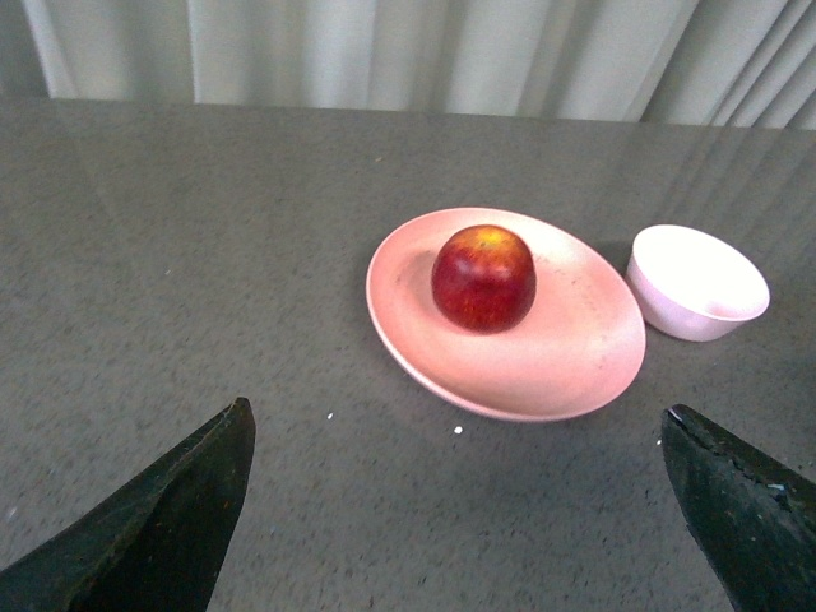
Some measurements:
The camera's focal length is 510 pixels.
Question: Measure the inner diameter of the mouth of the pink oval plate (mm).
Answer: 211 mm

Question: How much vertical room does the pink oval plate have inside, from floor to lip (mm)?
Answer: 24 mm

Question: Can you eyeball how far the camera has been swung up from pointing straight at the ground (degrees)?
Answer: 45°

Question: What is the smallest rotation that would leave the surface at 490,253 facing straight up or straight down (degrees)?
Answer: 14°

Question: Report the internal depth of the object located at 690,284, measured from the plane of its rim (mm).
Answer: 42 mm

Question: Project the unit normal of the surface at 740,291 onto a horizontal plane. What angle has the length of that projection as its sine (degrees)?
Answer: 69°

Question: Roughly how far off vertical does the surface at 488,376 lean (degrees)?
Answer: 89°

